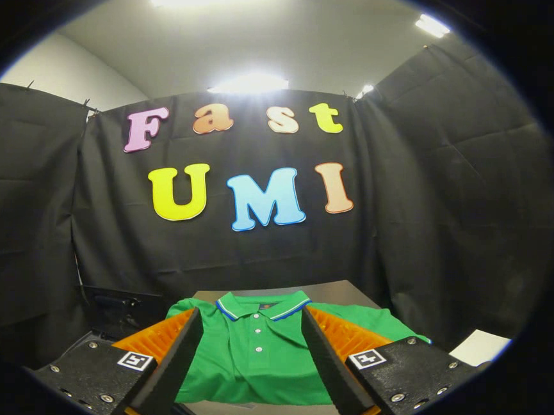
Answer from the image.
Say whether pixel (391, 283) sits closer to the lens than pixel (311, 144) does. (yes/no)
Yes

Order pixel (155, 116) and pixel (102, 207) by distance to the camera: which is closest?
Pixel (102, 207)

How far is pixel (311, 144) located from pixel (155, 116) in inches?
35.5 inches

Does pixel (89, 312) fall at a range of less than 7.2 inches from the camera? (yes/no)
No

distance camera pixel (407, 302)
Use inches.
29.6 inches

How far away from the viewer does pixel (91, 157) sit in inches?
30.6 inches

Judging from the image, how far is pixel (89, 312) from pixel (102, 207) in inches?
23.5 inches

